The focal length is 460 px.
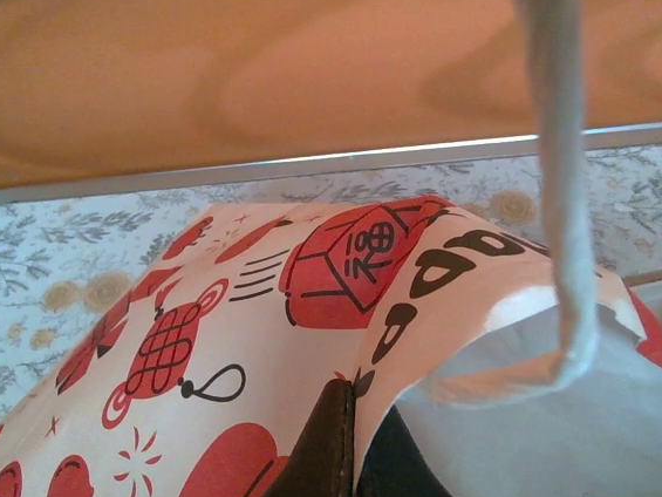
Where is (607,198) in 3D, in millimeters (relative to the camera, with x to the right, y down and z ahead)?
(245, -44, 393)

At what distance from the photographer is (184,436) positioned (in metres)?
0.148

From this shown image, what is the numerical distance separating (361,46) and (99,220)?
0.950ft

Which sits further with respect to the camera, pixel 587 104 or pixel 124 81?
pixel 587 104

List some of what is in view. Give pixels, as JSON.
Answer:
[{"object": "white cord handle", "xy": [554, 141]}, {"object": "paper bag", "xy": [216, 327]}]

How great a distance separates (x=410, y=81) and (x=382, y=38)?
0.052 metres

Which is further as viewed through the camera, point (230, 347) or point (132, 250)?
point (132, 250)

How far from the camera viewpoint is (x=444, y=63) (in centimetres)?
40.3

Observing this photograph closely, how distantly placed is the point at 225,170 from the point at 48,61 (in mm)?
172

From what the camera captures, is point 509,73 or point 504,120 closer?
point 509,73

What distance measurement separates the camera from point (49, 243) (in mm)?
427

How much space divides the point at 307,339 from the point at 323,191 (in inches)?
11.56

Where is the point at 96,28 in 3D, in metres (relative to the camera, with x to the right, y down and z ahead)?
(-0.187, -0.175, 0.366)

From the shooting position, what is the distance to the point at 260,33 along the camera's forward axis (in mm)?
376

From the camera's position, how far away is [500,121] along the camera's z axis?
1.492ft

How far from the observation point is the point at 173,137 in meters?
0.458

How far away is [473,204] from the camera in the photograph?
40.4cm

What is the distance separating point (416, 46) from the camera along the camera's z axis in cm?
38.9
